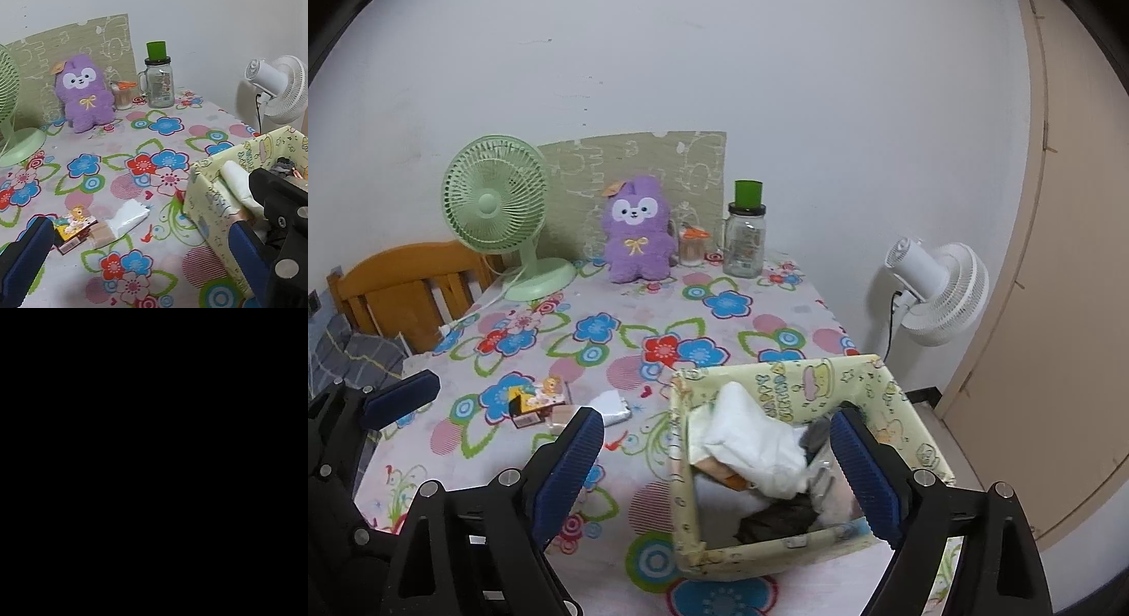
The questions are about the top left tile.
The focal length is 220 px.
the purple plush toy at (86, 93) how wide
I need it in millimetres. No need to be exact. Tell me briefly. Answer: Close to 129 millimetres.
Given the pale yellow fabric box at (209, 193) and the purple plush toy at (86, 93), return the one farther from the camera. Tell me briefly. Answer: My answer is the purple plush toy.
